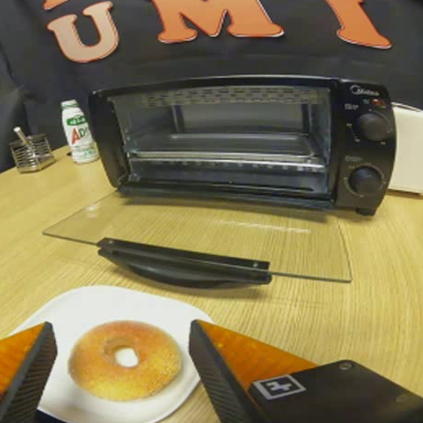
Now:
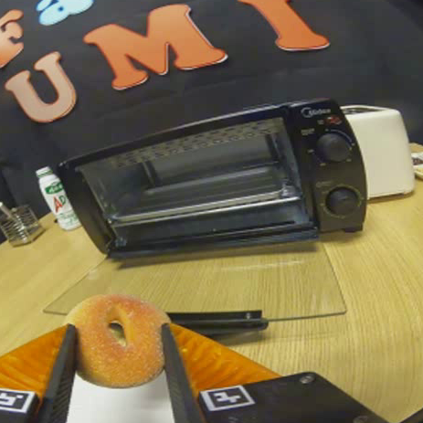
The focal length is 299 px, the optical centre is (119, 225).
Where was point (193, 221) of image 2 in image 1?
[211, 170]
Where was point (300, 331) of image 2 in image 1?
[297, 296]
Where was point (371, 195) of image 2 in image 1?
[391, 186]
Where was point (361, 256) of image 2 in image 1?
[367, 238]
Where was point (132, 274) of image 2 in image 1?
[137, 212]
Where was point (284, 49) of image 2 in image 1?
[343, 40]
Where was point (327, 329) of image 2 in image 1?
[323, 300]
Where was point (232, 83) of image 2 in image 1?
[281, 57]
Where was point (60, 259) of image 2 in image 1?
[66, 189]
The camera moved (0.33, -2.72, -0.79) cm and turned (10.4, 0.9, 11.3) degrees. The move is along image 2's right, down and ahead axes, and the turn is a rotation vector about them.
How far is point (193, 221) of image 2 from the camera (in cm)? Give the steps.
Same point in image 1: (211, 170)
Lens distortion: too large to triangulate
Depth ~ 37.0 cm
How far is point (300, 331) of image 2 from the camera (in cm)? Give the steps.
Same point in image 1: (297, 296)
Lens distortion: too large to triangulate
Depth ~ 18.8 cm
